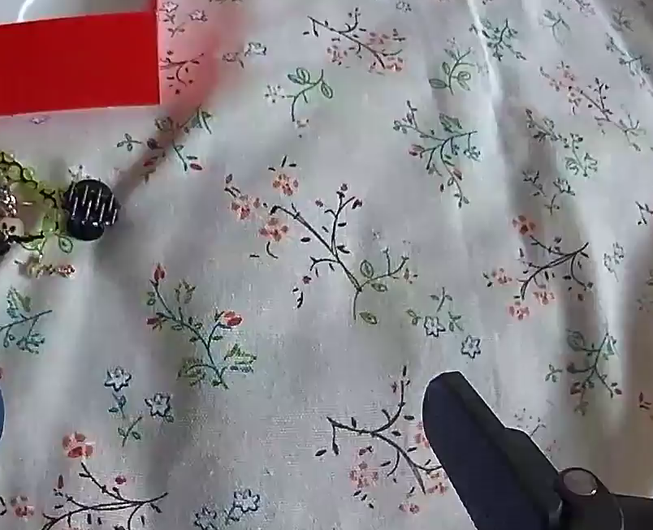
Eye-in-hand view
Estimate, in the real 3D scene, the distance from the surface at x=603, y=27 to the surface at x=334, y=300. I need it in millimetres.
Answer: 327
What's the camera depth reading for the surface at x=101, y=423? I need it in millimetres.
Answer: 172
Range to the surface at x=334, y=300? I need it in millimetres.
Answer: 217
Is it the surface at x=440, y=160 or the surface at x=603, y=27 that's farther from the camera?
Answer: surface at x=603, y=27
